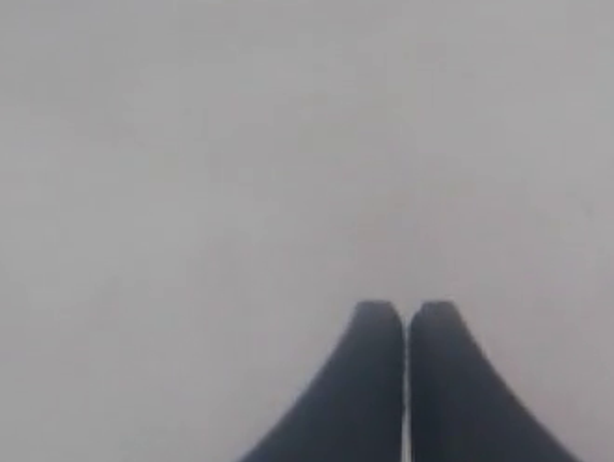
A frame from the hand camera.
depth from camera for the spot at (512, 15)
38.7 centimetres.
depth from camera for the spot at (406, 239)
35.7 centimetres.
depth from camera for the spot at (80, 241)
38.8 centimetres.
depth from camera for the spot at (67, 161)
40.7 centimetres.
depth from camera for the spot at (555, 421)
31.7 centimetres.
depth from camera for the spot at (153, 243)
38.1 centimetres.
